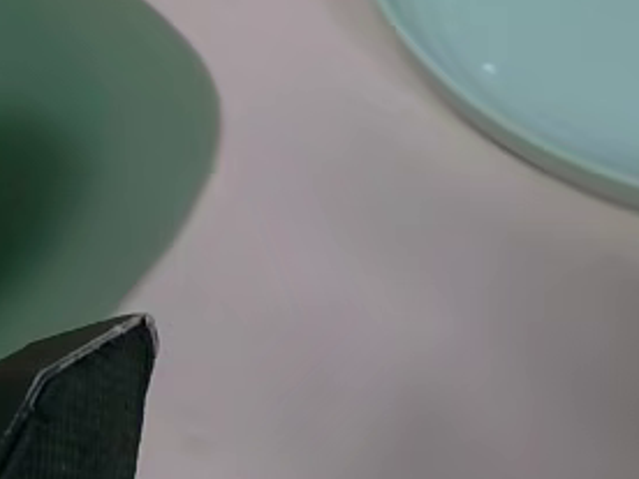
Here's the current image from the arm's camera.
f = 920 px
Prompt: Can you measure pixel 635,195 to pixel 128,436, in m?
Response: 0.156 m

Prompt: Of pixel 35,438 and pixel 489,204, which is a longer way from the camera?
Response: pixel 489,204

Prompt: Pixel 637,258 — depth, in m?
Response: 0.213 m

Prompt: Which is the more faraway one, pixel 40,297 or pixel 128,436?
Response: pixel 40,297

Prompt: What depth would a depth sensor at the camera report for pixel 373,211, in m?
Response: 0.223 m

